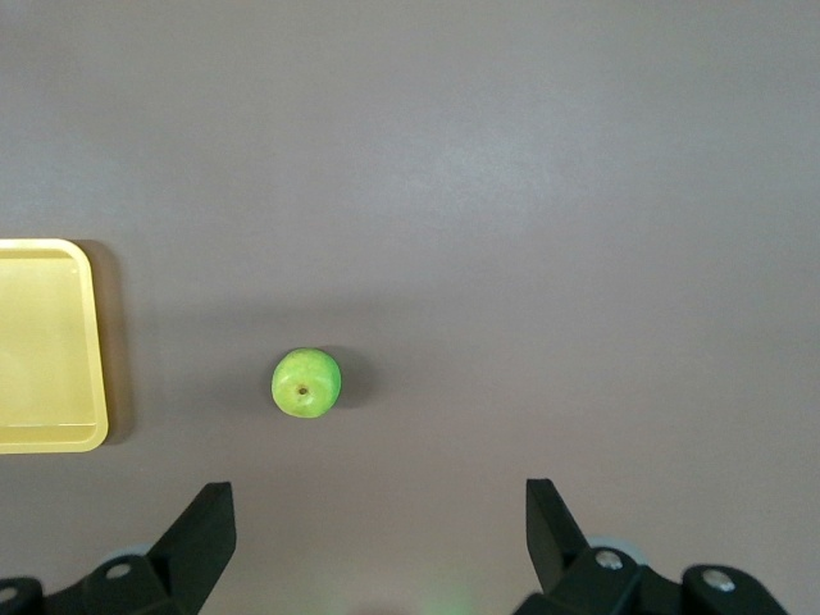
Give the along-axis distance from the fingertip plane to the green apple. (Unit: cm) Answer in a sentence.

The forward distance from the fingertips along the gripper's axis to the green apple is 39.8 centimeters.

